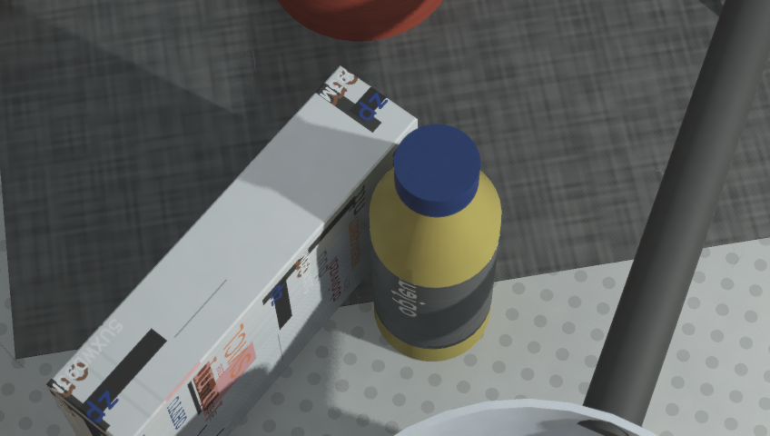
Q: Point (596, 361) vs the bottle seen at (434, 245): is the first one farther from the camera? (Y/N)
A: Y
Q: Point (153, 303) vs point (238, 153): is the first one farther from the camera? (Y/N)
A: N
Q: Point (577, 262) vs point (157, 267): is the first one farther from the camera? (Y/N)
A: Y
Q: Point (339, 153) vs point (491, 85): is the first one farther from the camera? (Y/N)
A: N
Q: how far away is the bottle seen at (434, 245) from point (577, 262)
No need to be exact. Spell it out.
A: one hundred twenty-nine millimetres
